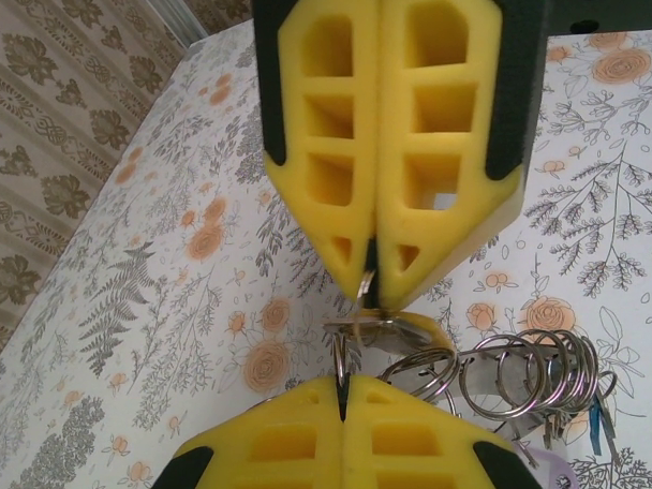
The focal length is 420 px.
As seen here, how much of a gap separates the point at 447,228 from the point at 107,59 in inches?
31.41

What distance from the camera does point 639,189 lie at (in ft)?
0.854

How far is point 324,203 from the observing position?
0.089 metres

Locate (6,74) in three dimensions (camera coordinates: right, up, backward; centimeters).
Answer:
(-43.3, 23.1, -57.1)

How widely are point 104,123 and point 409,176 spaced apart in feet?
2.434

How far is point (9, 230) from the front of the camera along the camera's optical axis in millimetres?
559

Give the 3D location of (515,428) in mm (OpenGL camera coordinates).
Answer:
(100, -97, -216)

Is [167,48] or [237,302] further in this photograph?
[167,48]

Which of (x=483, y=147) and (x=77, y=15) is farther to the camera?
(x=77, y=15)

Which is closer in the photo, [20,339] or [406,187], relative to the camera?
[406,187]

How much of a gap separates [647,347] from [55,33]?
2.624ft

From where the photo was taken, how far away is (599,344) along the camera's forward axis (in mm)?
224

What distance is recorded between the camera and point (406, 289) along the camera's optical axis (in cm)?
8.1

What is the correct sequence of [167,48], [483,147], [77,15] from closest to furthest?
[483,147] → [77,15] → [167,48]

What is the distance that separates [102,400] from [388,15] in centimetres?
41.8

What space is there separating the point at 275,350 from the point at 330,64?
0.269 metres

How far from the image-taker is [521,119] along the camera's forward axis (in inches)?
2.51

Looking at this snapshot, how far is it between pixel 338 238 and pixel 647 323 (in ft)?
0.724

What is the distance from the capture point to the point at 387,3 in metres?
0.069

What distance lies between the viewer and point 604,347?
0.222 metres

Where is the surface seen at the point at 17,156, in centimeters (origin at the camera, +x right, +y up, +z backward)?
(-42.1, 12.1, -57.4)

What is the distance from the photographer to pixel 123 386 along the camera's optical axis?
0.377 metres

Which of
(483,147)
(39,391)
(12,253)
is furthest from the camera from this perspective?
(12,253)
